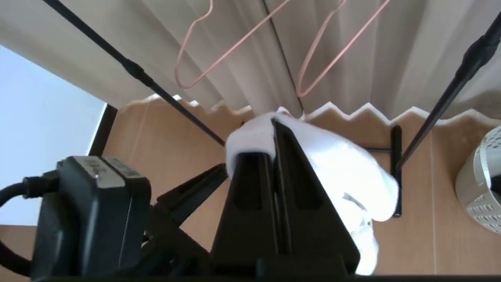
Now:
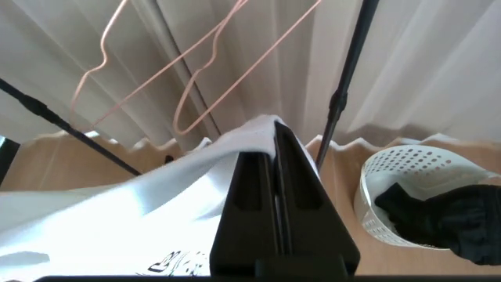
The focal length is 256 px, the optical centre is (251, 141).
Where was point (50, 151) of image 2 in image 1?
[140, 116]
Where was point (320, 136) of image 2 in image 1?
[417, 107]
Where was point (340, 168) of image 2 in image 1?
[440, 144]
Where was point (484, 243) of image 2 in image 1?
out of view
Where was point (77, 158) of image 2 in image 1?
[162, 123]
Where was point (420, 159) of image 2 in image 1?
out of view
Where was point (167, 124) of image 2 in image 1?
[245, 90]
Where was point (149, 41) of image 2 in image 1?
out of view
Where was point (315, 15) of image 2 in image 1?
out of view
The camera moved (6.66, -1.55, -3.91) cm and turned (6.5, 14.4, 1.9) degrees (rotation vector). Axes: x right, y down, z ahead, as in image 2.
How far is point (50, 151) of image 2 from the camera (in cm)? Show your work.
In image 1: (140, 116)
Lens distortion: small
With the camera's turn undone = (140, 116) rotated by (-6.5, -14.4, -1.9) degrees = (52, 149)
Disparity in x = 52 - 50 = 2 px, too small to triangulate
Depth ≈ 161.9 cm
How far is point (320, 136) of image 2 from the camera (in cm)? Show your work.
In image 1: (417, 107)
Lens distortion: small
With the camera's turn undone = (417, 107) rotated by (-6.5, -14.4, -1.9) degrees = (335, 135)
Disparity in x = 335 - 320 = 15 px
Pixels from centre = 335 - 251 = 84 px
Depth = (focal length × move right - pixels from centre × move ahead) / disparity = (256 × 6.66 - 84 × (-3.91)) / 15 = (1704.96 - (-328.44)) / 15 = 2033.4 / 15 = 135.6 cm
